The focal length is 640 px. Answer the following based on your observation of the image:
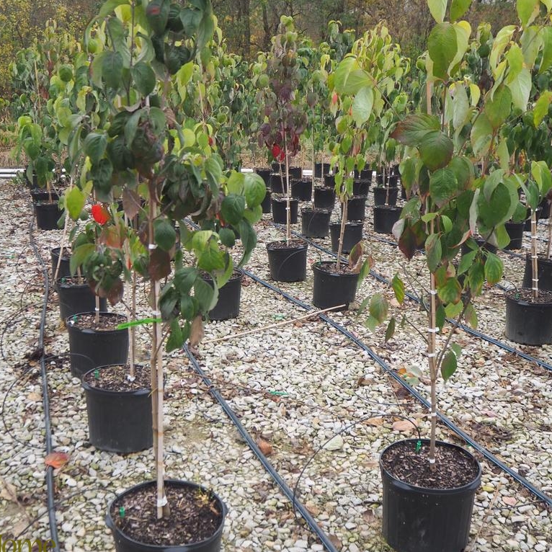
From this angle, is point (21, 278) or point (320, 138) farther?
point (320, 138)

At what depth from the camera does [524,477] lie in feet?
8.83

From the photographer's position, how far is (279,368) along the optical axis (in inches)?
146

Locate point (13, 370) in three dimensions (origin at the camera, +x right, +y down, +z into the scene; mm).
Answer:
(-1459, 522, 3547)

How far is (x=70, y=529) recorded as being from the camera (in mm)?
2293

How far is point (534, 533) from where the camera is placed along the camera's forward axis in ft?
7.70

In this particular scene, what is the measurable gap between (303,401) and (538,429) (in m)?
1.14

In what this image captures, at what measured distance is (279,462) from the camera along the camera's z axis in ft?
9.09

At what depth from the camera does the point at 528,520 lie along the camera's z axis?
2.41 metres

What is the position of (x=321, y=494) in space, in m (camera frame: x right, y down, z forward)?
(0.18, 0.87, 2.56)

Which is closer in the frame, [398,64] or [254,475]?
[254,475]

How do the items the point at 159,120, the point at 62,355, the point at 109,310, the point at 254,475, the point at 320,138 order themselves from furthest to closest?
the point at 320,138 → the point at 109,310 → the point at 62,355 → the point at 254,475 → the point at 159,120

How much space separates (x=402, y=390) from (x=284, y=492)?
1126mm

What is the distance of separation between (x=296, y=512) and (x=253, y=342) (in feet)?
5.65

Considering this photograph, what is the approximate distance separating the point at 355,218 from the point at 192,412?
490cm

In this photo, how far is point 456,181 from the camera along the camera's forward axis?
1.82 metres

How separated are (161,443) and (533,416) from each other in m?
2.05

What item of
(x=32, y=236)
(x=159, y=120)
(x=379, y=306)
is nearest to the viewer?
(x=159, y=120)

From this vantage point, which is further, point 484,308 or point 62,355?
point 484,308

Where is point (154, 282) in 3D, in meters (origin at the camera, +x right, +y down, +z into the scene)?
(-0.36, 0.02, 1.88)

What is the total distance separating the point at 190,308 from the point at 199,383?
184cm

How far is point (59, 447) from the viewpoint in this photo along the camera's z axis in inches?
111

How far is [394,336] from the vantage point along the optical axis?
4229 millimetres
